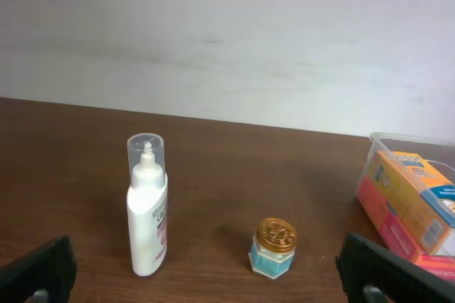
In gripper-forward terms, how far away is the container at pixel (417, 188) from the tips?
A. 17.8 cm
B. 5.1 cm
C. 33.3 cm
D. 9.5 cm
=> A
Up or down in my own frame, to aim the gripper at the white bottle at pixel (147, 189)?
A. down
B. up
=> A
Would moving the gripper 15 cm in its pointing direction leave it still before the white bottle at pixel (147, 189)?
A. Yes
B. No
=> B
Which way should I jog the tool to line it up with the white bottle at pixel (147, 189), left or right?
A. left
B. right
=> A
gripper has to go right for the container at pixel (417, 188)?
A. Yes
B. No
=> A
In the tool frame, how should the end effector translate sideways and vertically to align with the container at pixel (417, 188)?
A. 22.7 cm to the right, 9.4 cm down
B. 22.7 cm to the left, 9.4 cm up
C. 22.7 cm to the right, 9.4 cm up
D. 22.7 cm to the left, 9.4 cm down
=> A
